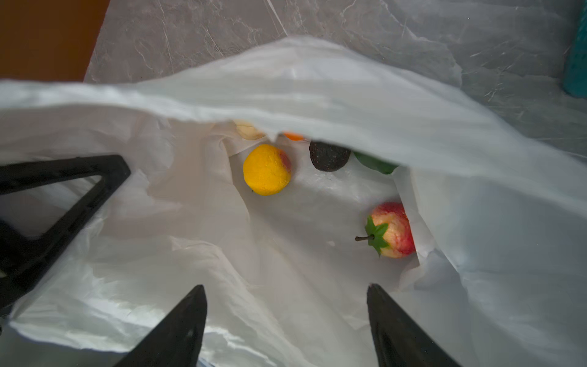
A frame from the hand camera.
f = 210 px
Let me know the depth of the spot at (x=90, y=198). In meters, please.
0.131 m

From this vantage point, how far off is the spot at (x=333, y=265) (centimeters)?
27.6 cm

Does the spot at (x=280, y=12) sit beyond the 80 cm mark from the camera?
no

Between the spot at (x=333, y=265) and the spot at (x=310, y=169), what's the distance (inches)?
5.0 in

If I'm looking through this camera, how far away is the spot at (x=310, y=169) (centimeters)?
30.1 cm

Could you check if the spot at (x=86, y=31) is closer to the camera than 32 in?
yes

